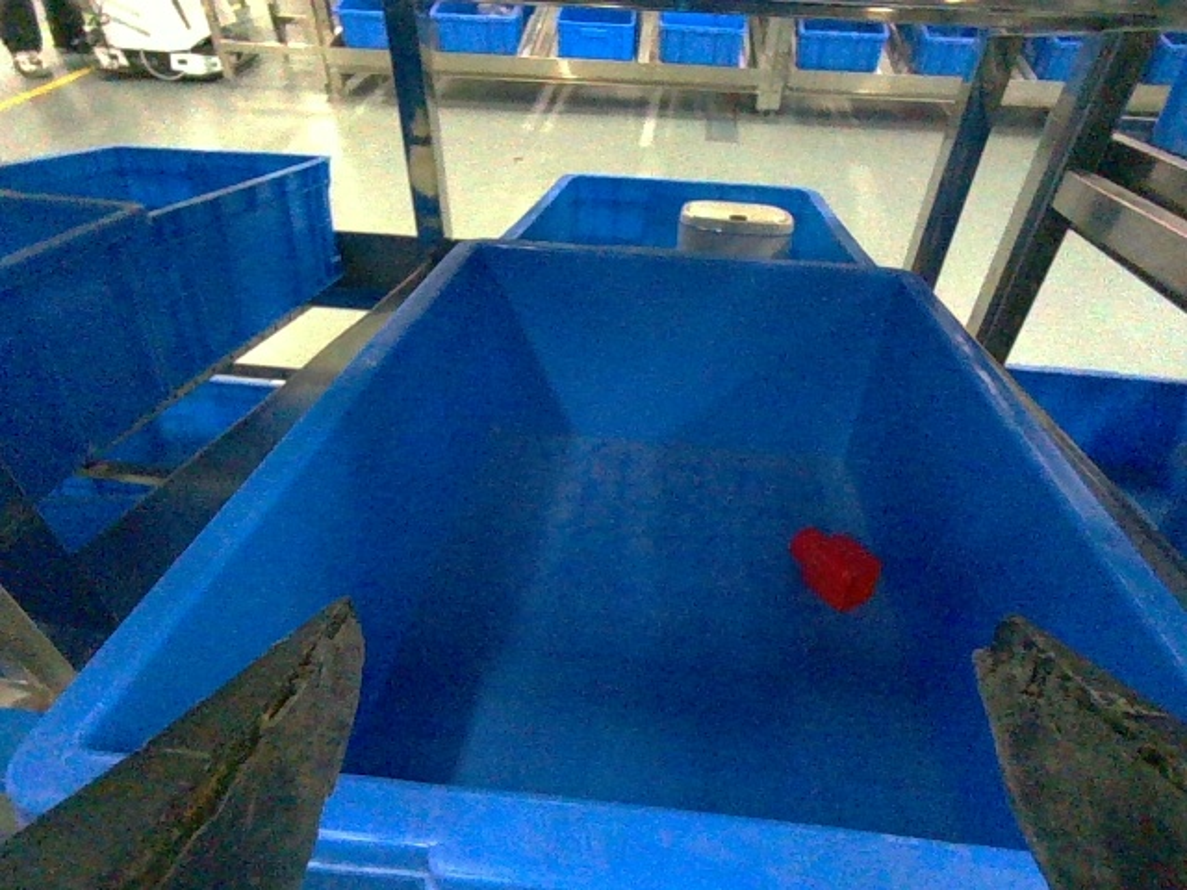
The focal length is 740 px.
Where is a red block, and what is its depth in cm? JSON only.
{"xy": [839, 566], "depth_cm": 48.6}
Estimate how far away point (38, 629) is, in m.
0.394
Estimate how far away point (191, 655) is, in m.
0.243
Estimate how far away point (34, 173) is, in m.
0.904
